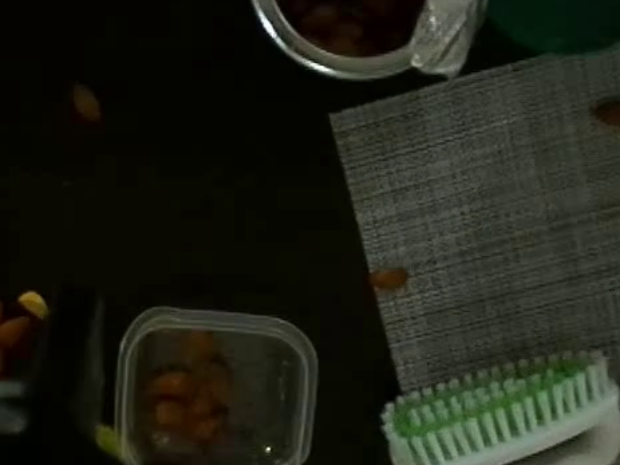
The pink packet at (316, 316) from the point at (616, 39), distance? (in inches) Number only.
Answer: Can't see any pink packet
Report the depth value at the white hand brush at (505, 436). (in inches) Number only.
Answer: 17.7
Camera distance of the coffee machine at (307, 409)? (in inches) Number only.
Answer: Not found
